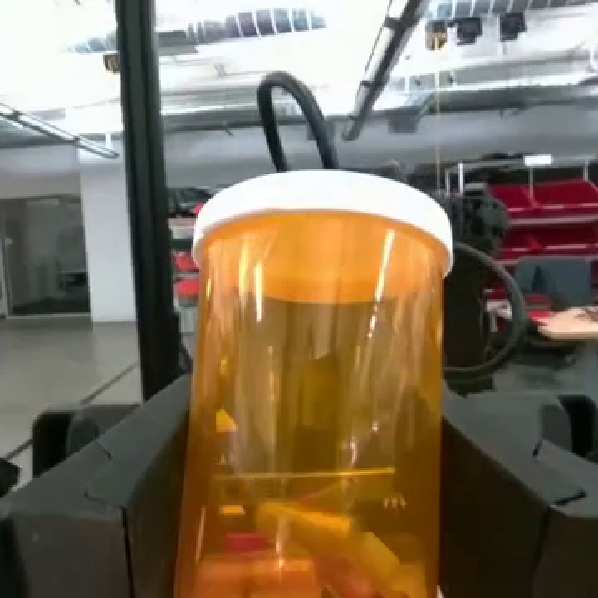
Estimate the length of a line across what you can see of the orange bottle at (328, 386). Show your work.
True span ≈ 3.9 cm
Endpoints: (193, 381), (442, 391)
Apparent span = sqrt((442 - 193)^2 + (391 - 381)^2) = 249 px
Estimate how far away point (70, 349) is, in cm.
467.0
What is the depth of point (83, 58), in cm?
373.9
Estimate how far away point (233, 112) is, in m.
4.543
